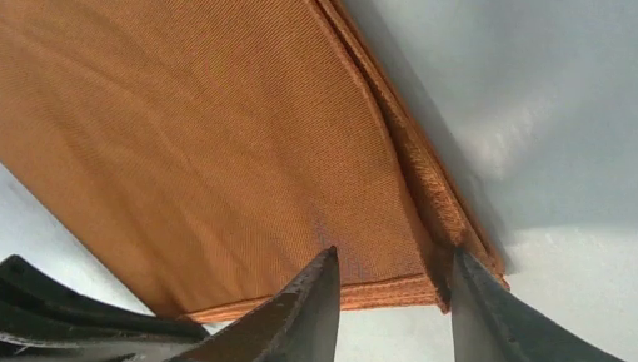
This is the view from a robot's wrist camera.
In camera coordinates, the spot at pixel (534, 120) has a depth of 12.0 centimetres.
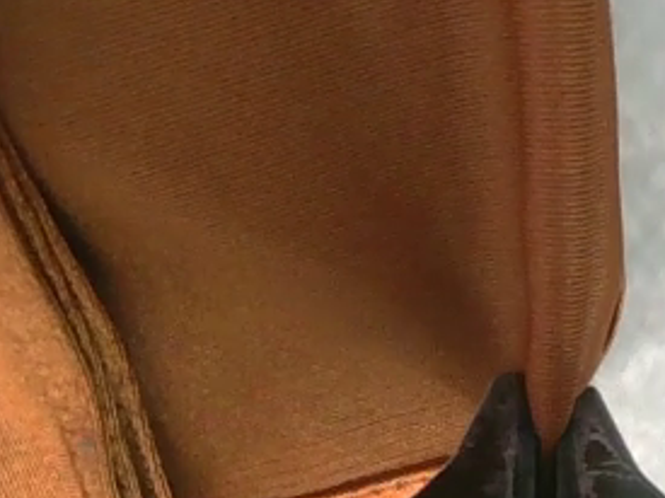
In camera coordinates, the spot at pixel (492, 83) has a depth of 12.6 centimetres.
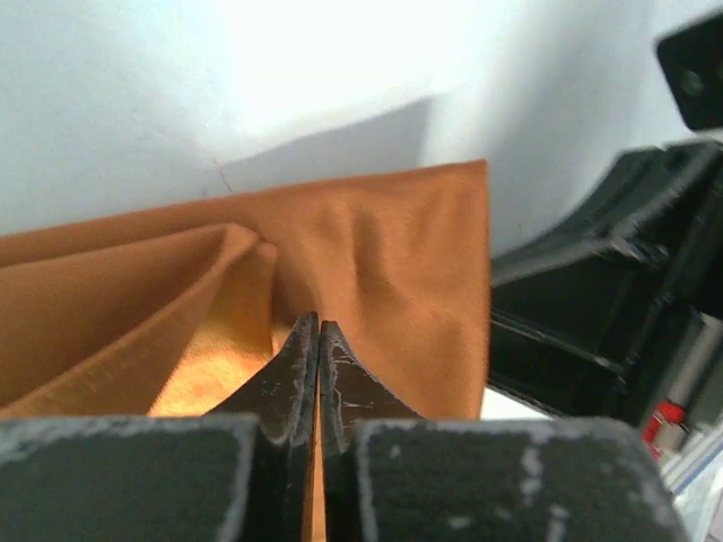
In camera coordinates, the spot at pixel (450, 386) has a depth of 16.2 centimetres.
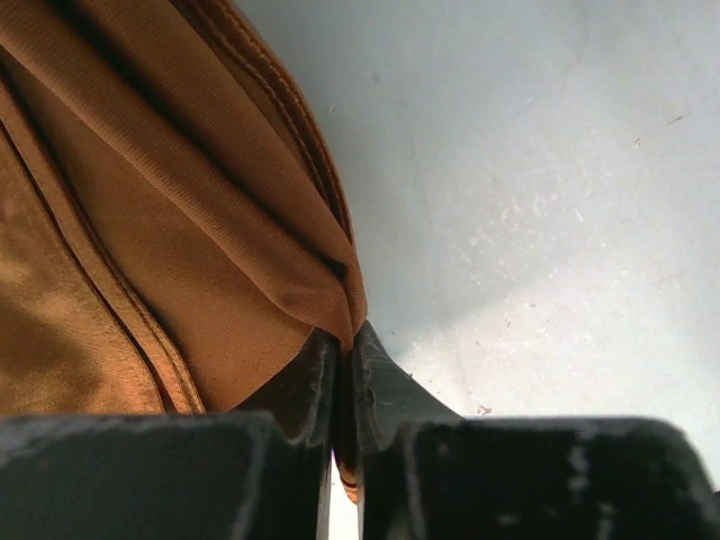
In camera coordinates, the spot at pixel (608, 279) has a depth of 13.8 centimetres.
